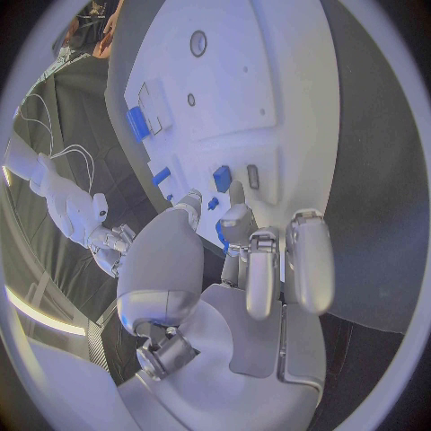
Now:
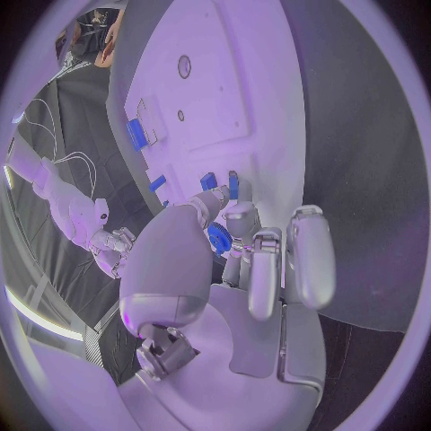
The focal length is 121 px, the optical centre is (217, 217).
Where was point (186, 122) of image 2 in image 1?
[197, 108]
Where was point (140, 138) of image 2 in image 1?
[142, 128]
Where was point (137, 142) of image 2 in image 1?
[139, 132]
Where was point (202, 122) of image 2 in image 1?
[218, 107]
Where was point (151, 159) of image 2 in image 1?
[154, 150]
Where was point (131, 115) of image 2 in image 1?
[132, 103]
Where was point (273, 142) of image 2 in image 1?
[302, 136]
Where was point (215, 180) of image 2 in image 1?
[230, 174]
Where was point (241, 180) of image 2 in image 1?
[261, 175]
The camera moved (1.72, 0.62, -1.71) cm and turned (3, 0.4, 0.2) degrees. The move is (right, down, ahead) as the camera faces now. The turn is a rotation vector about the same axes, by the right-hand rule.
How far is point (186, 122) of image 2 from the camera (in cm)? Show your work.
Match in image 1: (197, 108)
Lens distortion: too large to triangulate
Depth ≈ 13.7 cm
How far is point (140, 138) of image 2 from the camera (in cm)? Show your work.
Match in image 1: (142, 128)
Lens distortion: too large to triangulate
Depth ≈ 22.3 cm
